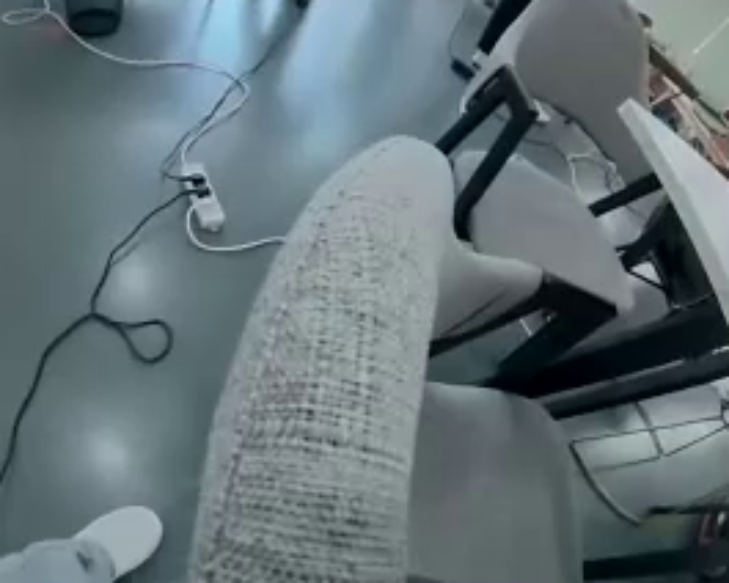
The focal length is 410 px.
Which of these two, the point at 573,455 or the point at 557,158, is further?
the point at 557,158

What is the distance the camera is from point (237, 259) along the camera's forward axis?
0.962 metres

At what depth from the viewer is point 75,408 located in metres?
0.645

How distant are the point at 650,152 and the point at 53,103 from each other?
1357mm

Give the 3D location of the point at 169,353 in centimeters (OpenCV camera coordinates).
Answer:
(-39.7, 11.9, 78.0)

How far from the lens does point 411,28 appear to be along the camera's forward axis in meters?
2.135

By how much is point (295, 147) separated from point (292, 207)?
0.254 m

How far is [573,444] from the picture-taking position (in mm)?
1146

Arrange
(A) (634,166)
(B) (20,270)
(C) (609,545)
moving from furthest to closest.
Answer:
(C) (609,545)
(A) (634,166)
(B) (20,270)

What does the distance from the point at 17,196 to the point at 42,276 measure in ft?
0.823

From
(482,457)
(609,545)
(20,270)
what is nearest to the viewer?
(482,457)

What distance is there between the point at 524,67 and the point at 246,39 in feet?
3.918

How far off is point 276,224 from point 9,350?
691 mm

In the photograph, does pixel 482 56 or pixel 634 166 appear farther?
pixel 482 56

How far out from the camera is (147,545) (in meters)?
0.560

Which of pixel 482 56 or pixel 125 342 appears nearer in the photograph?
pixel 125 342

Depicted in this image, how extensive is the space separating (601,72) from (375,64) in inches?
46.59

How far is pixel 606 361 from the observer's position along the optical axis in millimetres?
527

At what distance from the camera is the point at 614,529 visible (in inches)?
42.28

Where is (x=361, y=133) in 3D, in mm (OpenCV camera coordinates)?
(-1, -542, 1424)

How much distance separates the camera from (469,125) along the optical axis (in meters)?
0.699

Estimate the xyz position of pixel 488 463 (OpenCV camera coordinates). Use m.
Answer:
(0.152, 0.199, 0.465)

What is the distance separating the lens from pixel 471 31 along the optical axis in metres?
2.518
